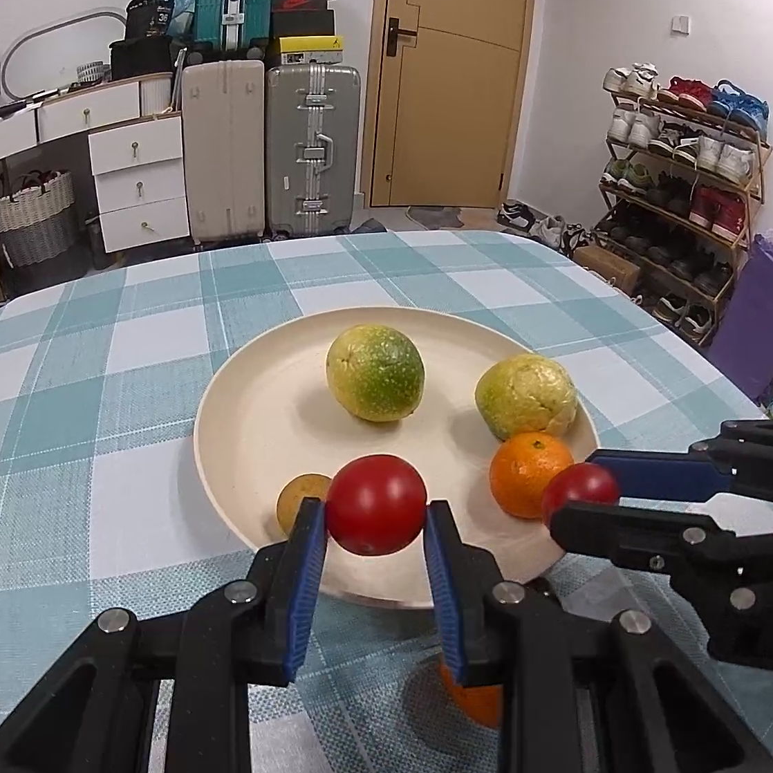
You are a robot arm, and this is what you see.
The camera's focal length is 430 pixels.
How far back from the lens is the red tomato at [376, 503]? No need to be exact. Don't use digits.
Answer:
one hundred twelve millimetres
What would you say the width of the red tomato at [376, 503] is? No need to be exact. Don't use digits.
Answer:
twenty-eight millimetres
What's the z-distance of the small orange at [525, 462] from the camera? No need to be exact. Don't use digits.
Answer:
one hundred sixty-nine millimetres
What's the distance from my viewpoint to the cream round plate at [268, 424]? No need to be exact. Don't use digits.
Answer:
two hundred fifteen millimetres
